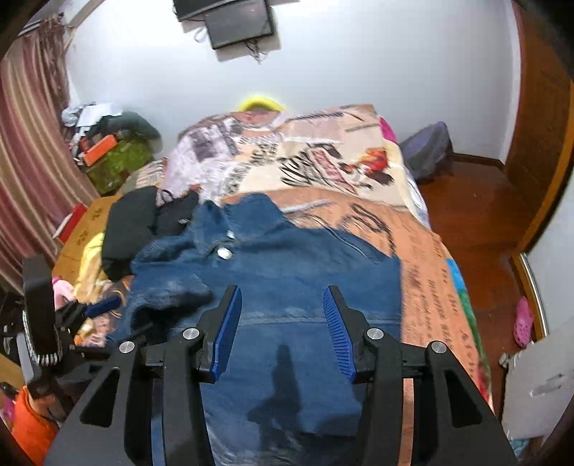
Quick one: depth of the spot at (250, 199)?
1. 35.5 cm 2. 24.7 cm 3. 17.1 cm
1
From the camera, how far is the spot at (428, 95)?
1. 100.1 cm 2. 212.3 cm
1
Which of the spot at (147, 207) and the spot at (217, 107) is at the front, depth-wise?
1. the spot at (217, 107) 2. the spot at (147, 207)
2
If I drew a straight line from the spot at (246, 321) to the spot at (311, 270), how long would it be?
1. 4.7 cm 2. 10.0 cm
2
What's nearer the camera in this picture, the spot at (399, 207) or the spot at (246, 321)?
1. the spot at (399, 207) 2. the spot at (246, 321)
2
